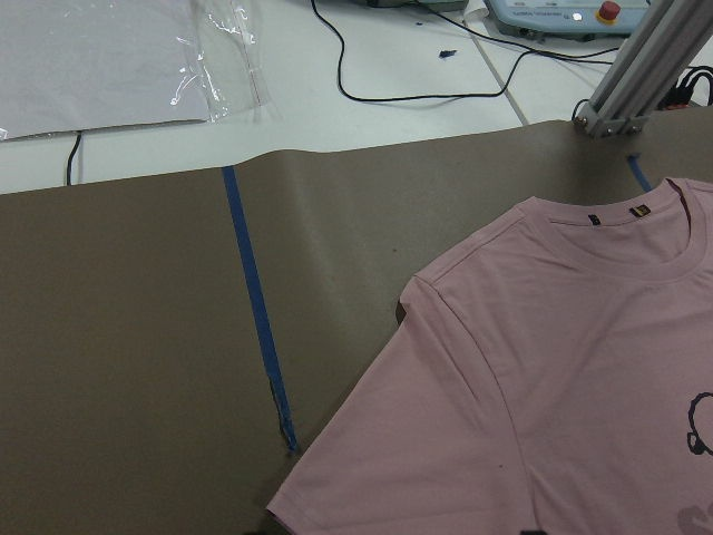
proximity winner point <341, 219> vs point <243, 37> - Point <341, 219>.
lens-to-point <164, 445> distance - 13.3 in.
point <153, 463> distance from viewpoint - 13.0 in.
